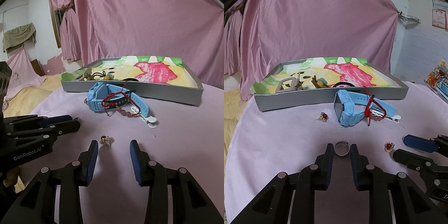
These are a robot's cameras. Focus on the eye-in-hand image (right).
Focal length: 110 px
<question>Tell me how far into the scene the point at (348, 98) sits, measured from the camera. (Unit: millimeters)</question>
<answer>143</answer>
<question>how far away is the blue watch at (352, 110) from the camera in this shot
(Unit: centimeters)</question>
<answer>13.6</answer>
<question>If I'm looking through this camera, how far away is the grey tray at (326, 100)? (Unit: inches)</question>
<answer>7.4</answer>
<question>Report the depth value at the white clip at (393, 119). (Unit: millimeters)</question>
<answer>172</answer>
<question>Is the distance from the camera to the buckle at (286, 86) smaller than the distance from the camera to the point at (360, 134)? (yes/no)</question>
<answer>No</answer>
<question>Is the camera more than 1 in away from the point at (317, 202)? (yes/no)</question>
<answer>Yes</answer>
